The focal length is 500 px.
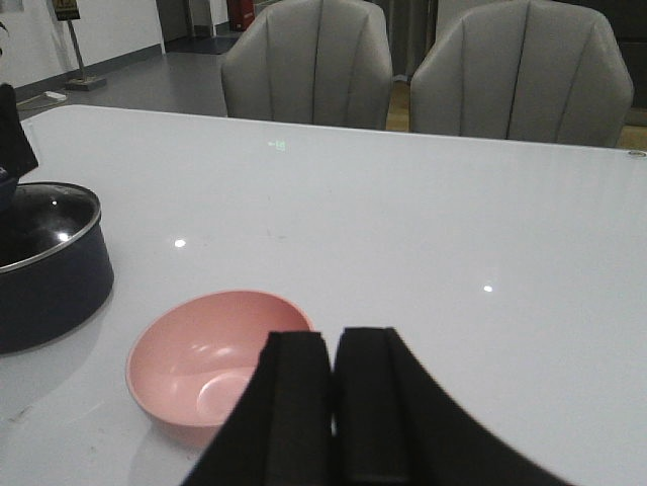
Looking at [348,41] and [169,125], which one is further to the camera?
[348,41]

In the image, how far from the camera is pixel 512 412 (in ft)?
1.236

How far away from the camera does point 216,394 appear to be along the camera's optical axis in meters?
0.385

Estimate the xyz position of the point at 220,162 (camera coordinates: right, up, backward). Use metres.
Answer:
(-0.161, 0.111, -0.805)

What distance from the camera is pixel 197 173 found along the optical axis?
0.768 metres

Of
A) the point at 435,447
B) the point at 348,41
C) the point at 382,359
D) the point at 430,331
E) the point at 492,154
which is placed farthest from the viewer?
the point at 348,41

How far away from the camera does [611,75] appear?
106.9 centimetres

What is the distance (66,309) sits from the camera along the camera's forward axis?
0.447 m

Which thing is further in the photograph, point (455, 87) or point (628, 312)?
point (455, 87)

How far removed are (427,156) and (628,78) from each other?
22.75 inches

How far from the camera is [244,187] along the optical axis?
72.2cm

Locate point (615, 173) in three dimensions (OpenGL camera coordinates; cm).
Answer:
(42.6, 8.3, -72.7)

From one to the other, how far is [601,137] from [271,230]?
0.858m

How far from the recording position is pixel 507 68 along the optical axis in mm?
1221

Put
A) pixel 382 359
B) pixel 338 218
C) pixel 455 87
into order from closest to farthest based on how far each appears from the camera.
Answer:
pixel 382 359
pixel 338 218
pixel 455 87

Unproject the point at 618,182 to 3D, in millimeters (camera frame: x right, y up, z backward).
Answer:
(415, 68, -701)

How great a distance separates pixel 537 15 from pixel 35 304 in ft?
3.965

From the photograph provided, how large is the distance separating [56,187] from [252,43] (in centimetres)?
96.3

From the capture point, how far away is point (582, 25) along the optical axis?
112.9 cm

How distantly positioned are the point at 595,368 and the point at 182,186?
56.2 centimetres

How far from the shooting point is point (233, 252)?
0.575 metres

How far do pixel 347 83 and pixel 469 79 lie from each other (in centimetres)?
32.0

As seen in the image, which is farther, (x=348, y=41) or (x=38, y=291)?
(x=348, y=41)
